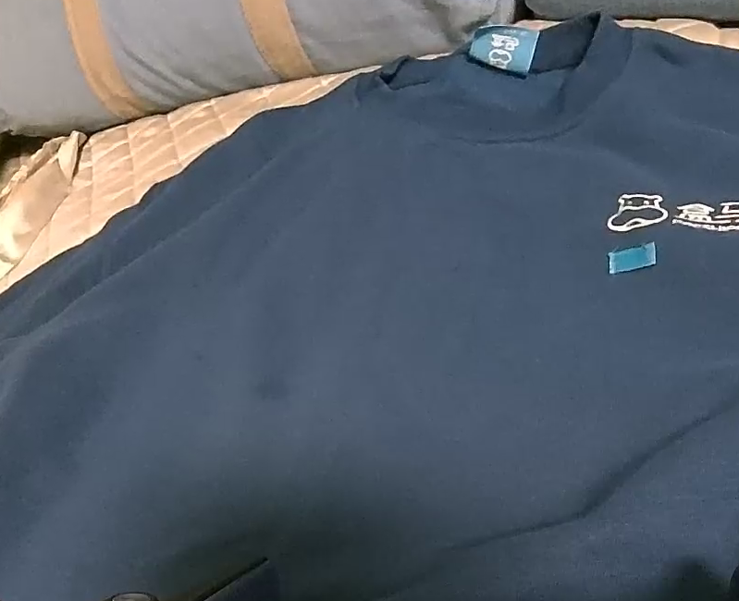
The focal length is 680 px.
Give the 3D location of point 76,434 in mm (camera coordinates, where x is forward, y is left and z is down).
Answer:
(275, 127, 52)

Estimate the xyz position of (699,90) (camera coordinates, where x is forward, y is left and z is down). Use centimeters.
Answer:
(32.2, -16.5, -11.5)

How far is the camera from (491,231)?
28.9cm

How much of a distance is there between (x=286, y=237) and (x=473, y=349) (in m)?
0.13

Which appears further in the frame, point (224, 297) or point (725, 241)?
point (224, 297)

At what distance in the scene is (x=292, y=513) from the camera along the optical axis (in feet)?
0.69

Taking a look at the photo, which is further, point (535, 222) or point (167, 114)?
point (167, 114)

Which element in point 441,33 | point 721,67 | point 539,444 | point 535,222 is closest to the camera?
point 539,444

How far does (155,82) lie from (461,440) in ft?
1.72

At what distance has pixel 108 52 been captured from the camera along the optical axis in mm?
591

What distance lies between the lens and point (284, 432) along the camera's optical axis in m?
0.24

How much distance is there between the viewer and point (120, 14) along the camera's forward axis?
56.6 centimetres

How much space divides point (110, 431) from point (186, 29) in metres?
0.41

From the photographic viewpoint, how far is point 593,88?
349 millimetres

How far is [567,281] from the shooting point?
249 mm

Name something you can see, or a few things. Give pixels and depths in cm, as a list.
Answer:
- dark blue sweatshirt (477, 341): 23.9 cm
- white logo (685, 212): 25.7 cm

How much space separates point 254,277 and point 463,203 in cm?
10.0

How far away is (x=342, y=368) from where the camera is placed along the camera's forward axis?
0.25m
